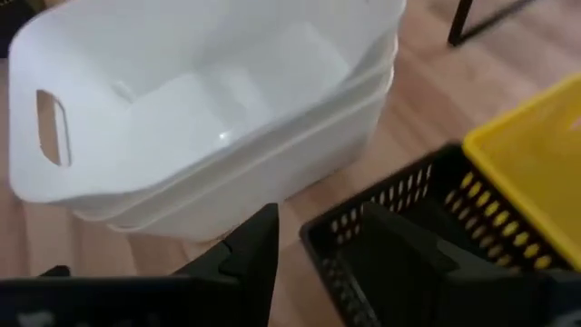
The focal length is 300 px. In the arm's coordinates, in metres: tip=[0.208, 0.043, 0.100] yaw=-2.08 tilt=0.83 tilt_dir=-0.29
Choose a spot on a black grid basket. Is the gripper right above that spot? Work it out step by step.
Black grid basket: pixel (331, 238)
Where the gripper would land: (349, 261)
Offset right in the image: about -0.009 m
Offset up in the image: about 0.011 m
Image right, in the arm's axes = (cos(yaw), sin(yaw)) = (cos(-2.08), sin(-2.08)) = (-0.487, -0.873)
Image up, in the arm's axes = (-sin(yaw), cos(yaw)) = (0.873, -0.487)
Move = offset right * image right + offset up * image up = -0.009 * (-0.487, -0.873) + 0.011 * (0.873, -0.487) = (0.014, 0.002) m
New position = tip + move = (0.208, 0.043) + (0.014, 0.002) = (0.222, 0.045) m
Distance to move = sqrt(0.014^2 + 0.002^2) = 0.014 m
Lined up (within 0.02 m)? 0.014 < 0.02, so yes
